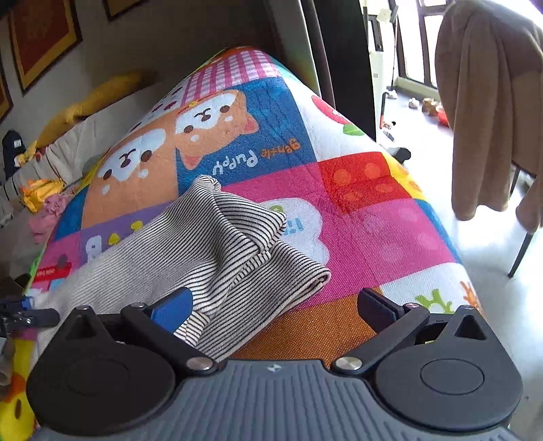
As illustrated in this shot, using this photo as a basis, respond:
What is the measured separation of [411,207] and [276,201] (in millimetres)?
165

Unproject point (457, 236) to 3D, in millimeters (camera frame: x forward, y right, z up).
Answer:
(932, 836, -28)

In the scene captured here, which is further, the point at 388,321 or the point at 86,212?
the point at 86,212

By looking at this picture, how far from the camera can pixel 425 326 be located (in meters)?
0.079

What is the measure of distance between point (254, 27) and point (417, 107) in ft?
6.782

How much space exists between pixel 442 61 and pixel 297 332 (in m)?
0.890

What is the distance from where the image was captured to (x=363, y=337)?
0.167 meters

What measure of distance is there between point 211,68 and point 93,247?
44.6 centimetres

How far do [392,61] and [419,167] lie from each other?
2.153 m

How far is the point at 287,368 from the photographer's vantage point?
5.6 centimetres

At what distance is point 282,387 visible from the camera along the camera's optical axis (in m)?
0.049

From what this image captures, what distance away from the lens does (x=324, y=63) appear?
0.487m

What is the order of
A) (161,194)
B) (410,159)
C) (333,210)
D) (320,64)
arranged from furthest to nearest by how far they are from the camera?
(410,159)
(320,64)
(161,194)
(333,210)

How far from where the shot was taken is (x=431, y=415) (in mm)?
34

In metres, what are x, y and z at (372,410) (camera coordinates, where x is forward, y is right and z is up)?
(0.040, 0.021, -0.038)

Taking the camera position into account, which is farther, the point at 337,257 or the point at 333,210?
the point at 333,210

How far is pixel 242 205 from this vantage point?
0.211m

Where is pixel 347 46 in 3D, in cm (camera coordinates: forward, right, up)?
(72.0, 26.8, 67.4)

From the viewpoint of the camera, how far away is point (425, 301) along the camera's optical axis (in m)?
0.172

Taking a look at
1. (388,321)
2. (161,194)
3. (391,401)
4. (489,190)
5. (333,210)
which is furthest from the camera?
(489,190)

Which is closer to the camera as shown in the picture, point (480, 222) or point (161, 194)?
point (161, 194)

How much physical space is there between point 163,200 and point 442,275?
351 millimetres

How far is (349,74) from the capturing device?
800mm
